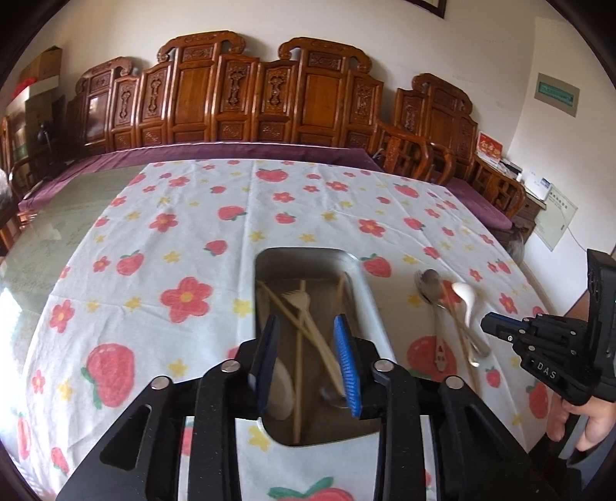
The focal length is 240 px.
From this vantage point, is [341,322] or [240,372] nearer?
[240,372]

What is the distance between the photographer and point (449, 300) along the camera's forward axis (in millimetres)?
330

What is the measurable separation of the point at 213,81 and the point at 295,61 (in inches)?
17.72

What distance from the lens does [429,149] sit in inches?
28.90

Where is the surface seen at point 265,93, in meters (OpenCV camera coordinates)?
(-0.222, -0.889, 1.001)

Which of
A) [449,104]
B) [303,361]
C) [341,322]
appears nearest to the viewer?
[341,322]

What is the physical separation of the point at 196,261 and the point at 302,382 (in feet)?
0.715

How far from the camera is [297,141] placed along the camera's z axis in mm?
1168

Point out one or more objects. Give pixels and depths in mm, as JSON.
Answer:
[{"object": "tray", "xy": [370, 301], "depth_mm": 241}]

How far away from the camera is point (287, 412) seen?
0.186 metres

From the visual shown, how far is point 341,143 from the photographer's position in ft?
3.928

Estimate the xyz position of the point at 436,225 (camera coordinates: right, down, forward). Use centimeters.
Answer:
(30.9, -8.9, 50.5)

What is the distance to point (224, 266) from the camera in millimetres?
312

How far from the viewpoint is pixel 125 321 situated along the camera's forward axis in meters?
0.219

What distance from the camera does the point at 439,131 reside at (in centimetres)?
119.2

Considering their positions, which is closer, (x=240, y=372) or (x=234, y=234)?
(x=240, y=372)

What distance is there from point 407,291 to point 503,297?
0.832ft

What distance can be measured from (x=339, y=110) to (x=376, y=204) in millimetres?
902
